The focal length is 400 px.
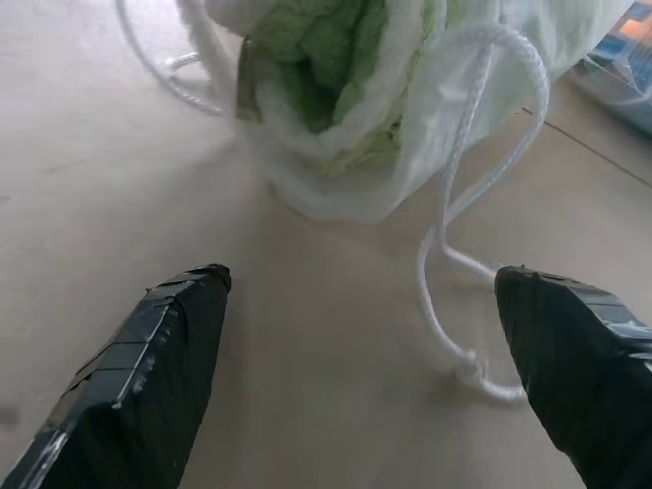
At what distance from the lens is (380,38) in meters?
0.086

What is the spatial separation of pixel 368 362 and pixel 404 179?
1.91 inches

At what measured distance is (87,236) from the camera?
0.361ft

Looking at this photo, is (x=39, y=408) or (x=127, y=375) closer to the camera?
(x=127, y=375)

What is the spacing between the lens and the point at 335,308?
0.373 ft

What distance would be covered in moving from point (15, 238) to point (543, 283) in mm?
128

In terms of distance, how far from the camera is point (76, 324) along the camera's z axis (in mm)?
95

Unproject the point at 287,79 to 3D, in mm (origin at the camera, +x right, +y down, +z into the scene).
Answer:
(-8, -41, 99)

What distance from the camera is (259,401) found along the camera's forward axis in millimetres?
92

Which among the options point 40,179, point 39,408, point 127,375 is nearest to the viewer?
point 127,375

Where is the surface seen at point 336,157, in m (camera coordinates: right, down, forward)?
(0.004, -0.021, 0.098)

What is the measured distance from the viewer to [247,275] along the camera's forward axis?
11.4cm

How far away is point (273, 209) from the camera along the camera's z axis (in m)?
0.131

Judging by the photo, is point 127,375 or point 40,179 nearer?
point 127,375

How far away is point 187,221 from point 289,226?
0.031 meters

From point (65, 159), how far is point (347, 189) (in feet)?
0.295

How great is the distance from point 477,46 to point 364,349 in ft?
0.249

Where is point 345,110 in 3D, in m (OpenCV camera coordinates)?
(0.006, -0.031, 0.092)

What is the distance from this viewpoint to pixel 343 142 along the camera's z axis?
93 millimetres

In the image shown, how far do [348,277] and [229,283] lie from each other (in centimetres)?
3.5

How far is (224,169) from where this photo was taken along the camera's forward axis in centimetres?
13.7

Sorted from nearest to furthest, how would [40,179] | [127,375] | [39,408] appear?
[127,375] → [39,408] → [40,179]
